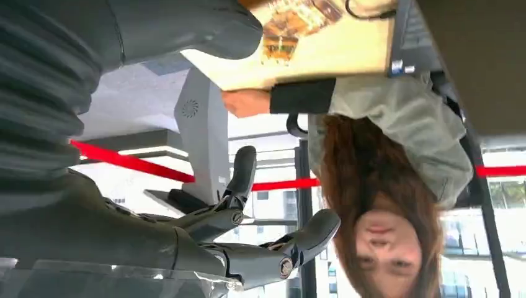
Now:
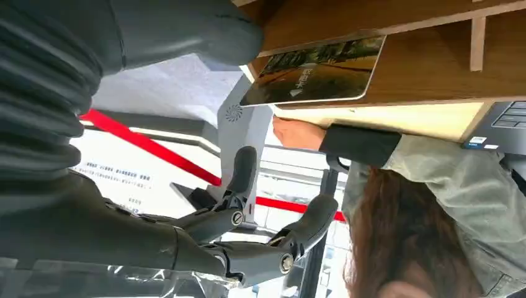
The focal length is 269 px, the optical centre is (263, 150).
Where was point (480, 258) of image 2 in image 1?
[427, 170]
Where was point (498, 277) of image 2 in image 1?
[444, 181]
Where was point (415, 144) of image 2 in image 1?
[349, 83]
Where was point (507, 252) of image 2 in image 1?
[445, 157]
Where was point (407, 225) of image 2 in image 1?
[365, 161]
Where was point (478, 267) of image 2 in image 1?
[428, 178]
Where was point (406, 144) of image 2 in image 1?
[341, 85]
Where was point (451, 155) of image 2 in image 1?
[381, 85]
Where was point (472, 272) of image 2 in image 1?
[425, 185]
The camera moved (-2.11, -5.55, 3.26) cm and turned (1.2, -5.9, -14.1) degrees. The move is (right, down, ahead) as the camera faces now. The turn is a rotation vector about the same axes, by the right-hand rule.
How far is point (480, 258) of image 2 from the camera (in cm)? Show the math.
In image 1: (427, 170)
Lens distortion: small
With the camera's turn undone = (427, 170) rotated by (-1.2, 5.9, 14.1) degrees = (456, 223)
Disparity in y = 223 - 258 = -35 px
Pixels from centre = 223 - 150 = 73 px
Depth = (focal length × move down - pixels from centre × move ahead) / disparity = (269 × (-5.55) - 73 × 3.26) / (-35) = (-1492.95 - 237.98) / (-35) = -1730.93 / (-35) = 49.5 cm
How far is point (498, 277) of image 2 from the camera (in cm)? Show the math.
In image 1: (444, 181)
Lens distortion: small
With the camera's turn undone = (444, 181) rotated by (-1.2, 5.9, 14.1) degrees = (473, 240)
Disparity in y = 240 - 277 = -37 px
Pixels from centre = 240 - 150 = 90 px
Depth = (focal length × move down - pixels from centre × move ahead) / disparity = (269 × (-5.55) - 90 × 3.26) / (-37) = (-1492.95 - 293.4) / (-37) = -1786.35 / (-37) = 48.3 cm
